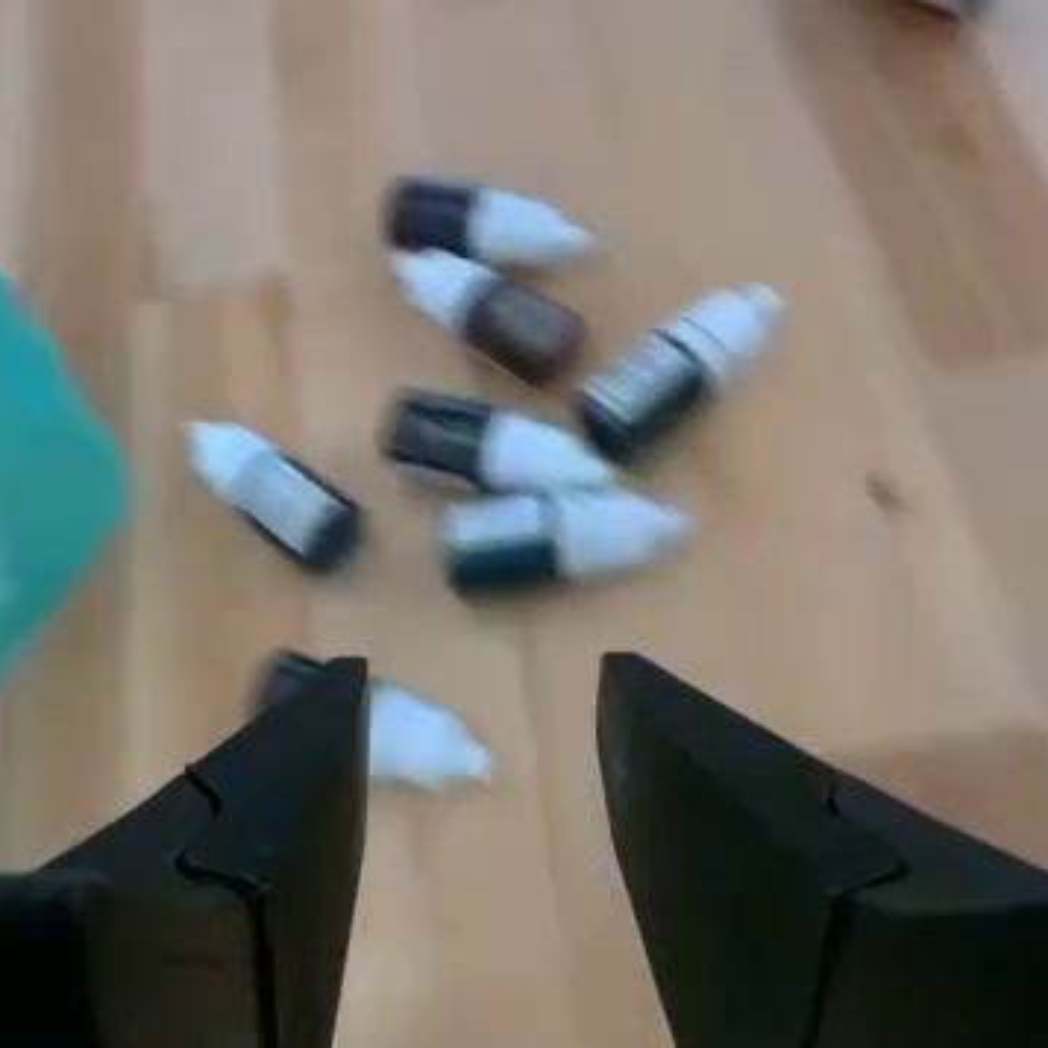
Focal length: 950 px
If the robot exchanged the positions of the narrow white cap at x=444, y=280 and the small bottle at x=685, y=362, would the small bottle at x=685, y=362 appear on the right or left of the narrow white cap at x=444, y=280?
1) right 2) left
2)
If the small bottle at x=685, y=362 were nudged slightly to the left from the camera's view, would the small bottle at x=685, y=362 and the narrow white cap at x=444, y=280 end up closer together or further apart?
1) further apart 2) closer together
2)
